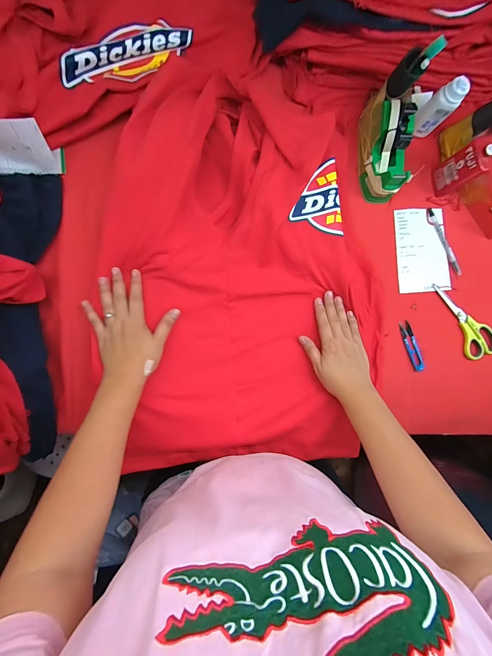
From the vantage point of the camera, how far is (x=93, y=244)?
472 mm

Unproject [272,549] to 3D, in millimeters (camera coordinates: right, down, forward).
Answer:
(23, 188, 235)

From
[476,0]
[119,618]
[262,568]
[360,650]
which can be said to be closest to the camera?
[360,650]

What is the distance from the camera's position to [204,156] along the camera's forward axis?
472 millimetres

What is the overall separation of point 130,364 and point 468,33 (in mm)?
769

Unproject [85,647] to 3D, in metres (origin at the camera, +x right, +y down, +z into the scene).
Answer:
(-0.104, 0.207, 0.179)

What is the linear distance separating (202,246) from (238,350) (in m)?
0.189

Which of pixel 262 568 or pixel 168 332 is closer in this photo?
pixel 262 568

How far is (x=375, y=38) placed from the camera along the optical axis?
17.99 inches

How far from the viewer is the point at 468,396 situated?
57.2 centimetres

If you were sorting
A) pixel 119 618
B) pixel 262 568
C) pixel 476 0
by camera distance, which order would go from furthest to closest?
pixel 476 0, pixel 262 568, pixel 119 618

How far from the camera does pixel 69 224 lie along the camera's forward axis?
47.8 cm

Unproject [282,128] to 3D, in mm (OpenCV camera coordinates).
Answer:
(60, -323, 447)

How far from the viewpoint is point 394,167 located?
503mm

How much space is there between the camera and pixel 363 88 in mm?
513

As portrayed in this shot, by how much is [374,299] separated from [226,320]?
0.284 meters

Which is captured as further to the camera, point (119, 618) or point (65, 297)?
point (65, 297)

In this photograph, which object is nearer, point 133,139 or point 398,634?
point 398,634

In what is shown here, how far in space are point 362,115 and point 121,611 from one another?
0.757 meters

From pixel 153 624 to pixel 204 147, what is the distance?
1.894 ft

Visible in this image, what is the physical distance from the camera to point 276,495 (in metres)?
0.311

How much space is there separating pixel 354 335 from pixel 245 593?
0.400m

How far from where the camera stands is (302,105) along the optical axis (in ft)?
1.721
